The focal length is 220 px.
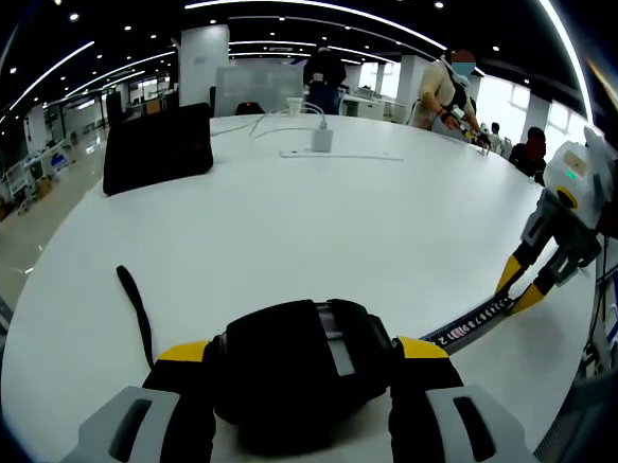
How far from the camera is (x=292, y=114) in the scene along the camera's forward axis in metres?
0.852

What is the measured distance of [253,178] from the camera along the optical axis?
0.361 m

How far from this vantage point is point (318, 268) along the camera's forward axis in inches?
8.43

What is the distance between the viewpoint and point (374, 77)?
519.0cm

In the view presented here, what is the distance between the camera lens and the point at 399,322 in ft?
0.556

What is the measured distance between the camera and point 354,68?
205.28 inches

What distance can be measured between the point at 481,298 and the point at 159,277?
1.129 ft

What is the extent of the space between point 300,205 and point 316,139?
8.90 inches

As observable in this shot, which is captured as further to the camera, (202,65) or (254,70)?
(202,65)

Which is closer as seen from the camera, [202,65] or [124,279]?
[124,279]

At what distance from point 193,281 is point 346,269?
147 mm

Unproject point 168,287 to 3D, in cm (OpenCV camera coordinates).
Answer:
(-13.3, 5.2, 17.7)

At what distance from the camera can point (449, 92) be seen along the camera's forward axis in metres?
1.078

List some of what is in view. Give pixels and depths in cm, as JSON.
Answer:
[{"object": "case", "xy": [293, 373], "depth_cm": 6.1}]

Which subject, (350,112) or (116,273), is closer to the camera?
(116,273)

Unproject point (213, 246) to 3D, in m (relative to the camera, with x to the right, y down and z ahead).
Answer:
(-0.103, 0.015, 0.227)

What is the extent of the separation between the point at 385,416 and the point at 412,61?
671.5cm

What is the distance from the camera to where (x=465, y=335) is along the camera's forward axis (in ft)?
0.466
